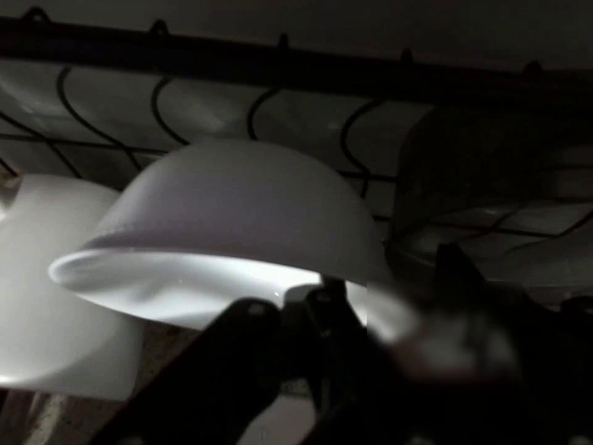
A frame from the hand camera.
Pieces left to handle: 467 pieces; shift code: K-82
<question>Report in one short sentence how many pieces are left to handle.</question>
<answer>There are 467 pieces left to handle.</answer>
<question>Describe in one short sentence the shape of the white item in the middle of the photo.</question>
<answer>It is round and hollow, with curved sides and a wide rim.</answer>
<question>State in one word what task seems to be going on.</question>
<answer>Tidying</answer>
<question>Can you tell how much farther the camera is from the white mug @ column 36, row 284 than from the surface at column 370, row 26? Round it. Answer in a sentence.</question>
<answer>Relative to the surface at column 370, row 26, the white mug @ column 36, row 284 is further back by 0.06 m.</answer>
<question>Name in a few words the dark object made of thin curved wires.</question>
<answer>A wire dish rack.</answer>
